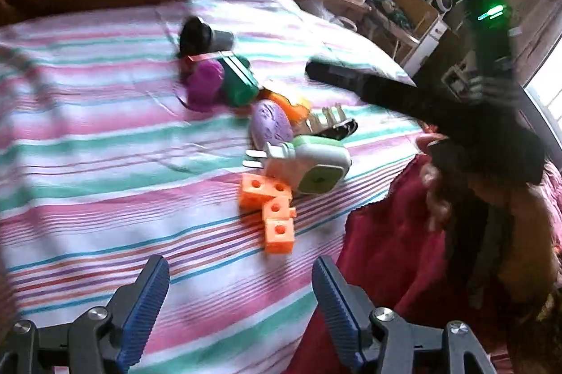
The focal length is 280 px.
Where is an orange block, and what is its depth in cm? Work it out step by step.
Location: (279, 231)
Endpoints: (279, 219), (279, 253)
Apparent span = 253 - 219 = 34 px
Actual span: about 2.5 cm
Distance from the camera = focal length * actual span / apparent span = 280 * 2.5 / 34 = 20.6 cm
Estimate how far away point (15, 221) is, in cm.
14.6
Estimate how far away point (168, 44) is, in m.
0.325
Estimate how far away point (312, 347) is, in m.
0.160
